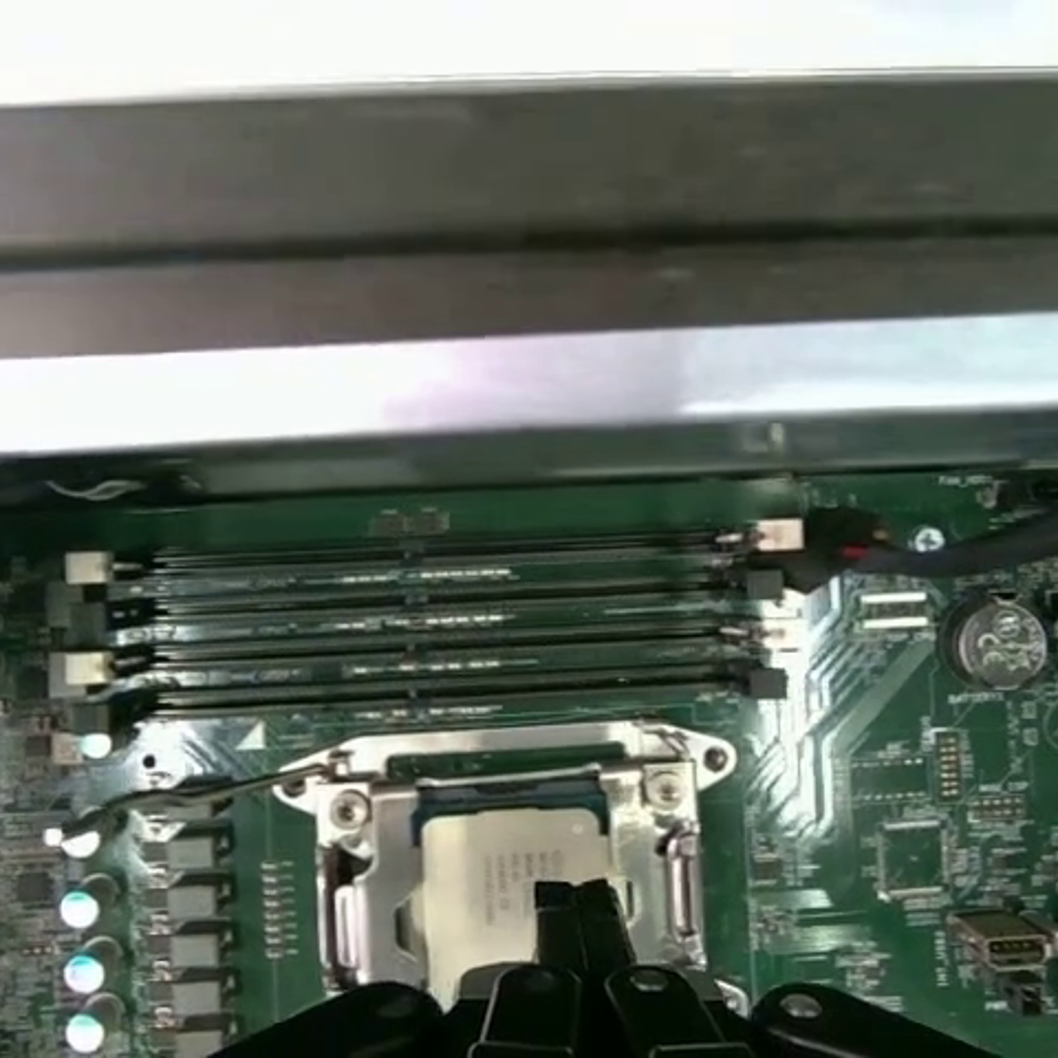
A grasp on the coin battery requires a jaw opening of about 23mm.
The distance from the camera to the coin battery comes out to 195mm.
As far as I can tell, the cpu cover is 193mm from the camera.
